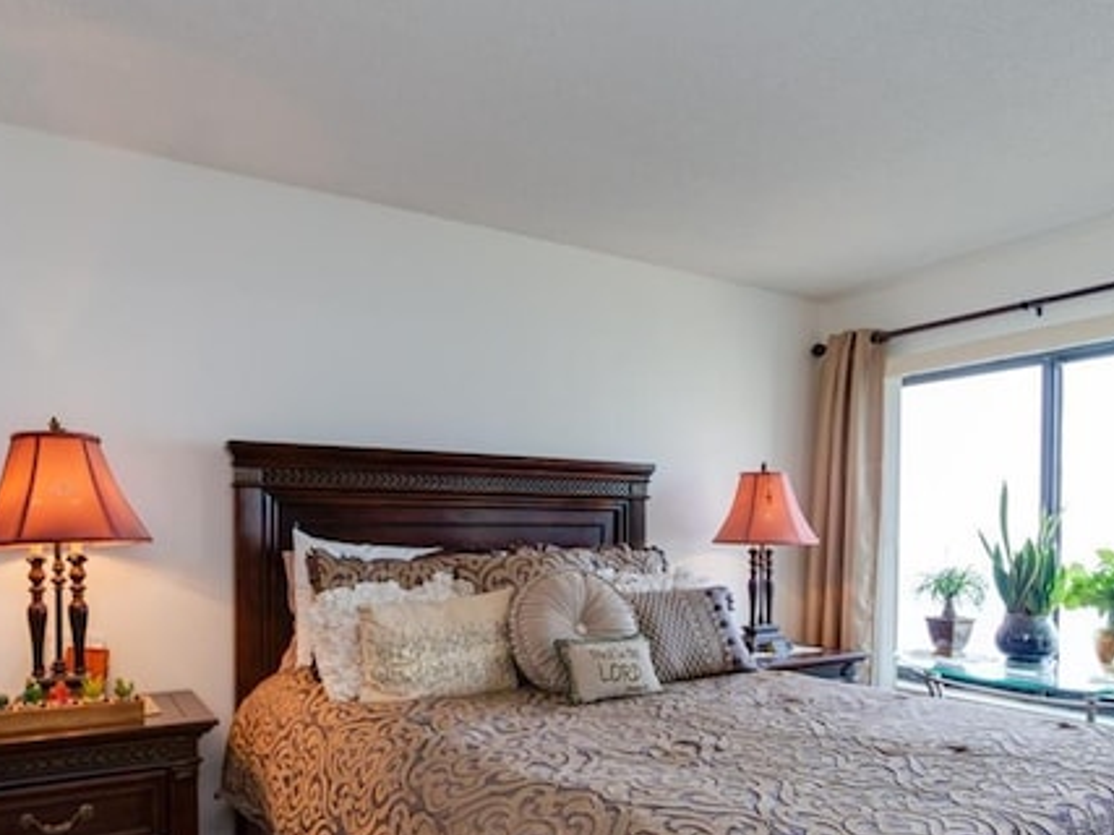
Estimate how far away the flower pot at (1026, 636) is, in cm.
312.1
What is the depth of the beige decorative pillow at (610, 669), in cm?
242.2
